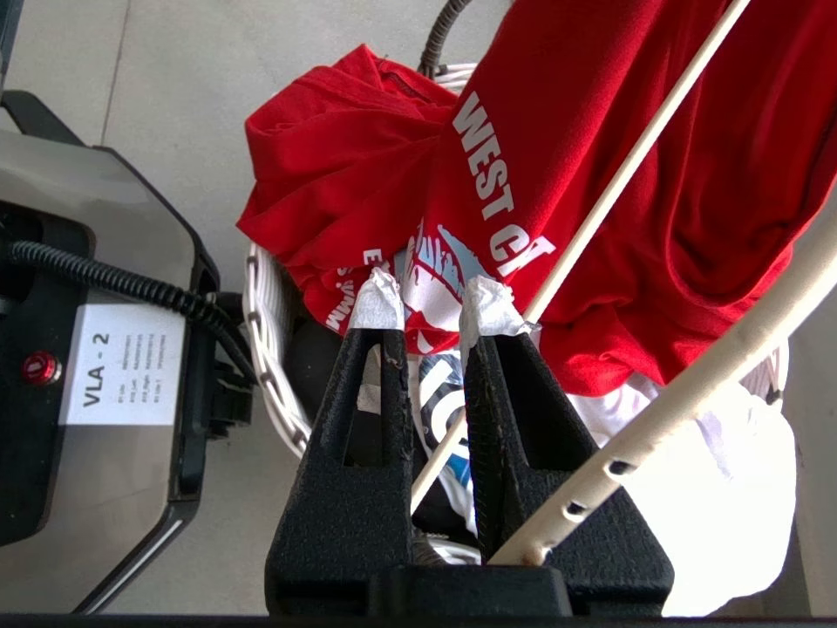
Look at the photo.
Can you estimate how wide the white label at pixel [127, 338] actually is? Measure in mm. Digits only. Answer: 97
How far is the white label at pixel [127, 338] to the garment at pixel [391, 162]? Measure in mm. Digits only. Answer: 276
